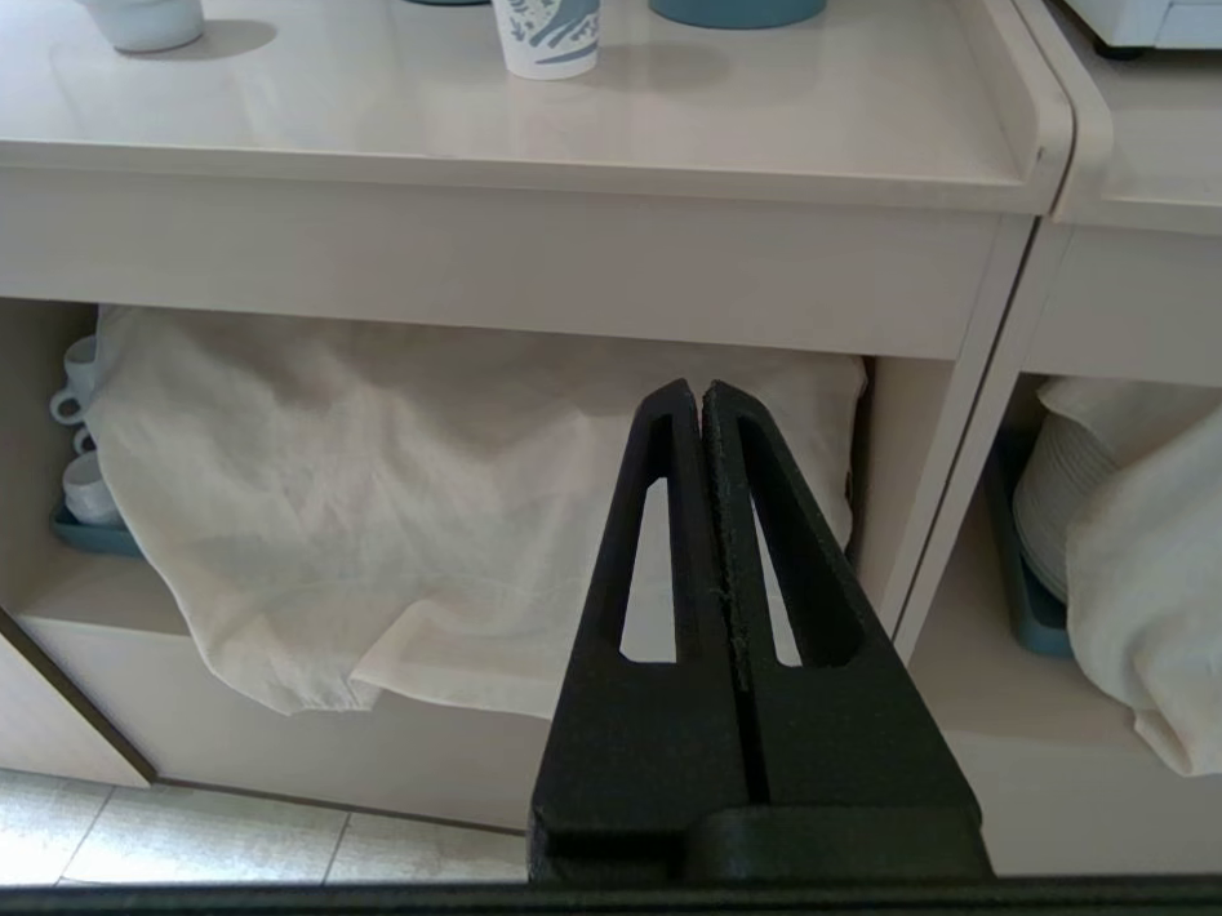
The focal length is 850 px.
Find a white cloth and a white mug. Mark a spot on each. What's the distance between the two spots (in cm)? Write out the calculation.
White cloth: pixel (360, 466), depth ~ 72.9 cm
White mug: pixel (90, 501), depth ~ 83.6 cm
Difference across the image ~ 30.6 cm
Depth difference = 83.6 - 72.9 = 10.7 cm
Total distance = sqrt(difference across the image**2 + depth difference**2) = sqrt(30.6**2 + 10.7**2) = 32.4 cm
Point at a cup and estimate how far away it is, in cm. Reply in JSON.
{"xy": [67, 404], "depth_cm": 84.5}
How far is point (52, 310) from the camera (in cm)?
83.8
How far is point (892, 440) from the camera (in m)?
0.616
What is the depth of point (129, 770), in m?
1.033
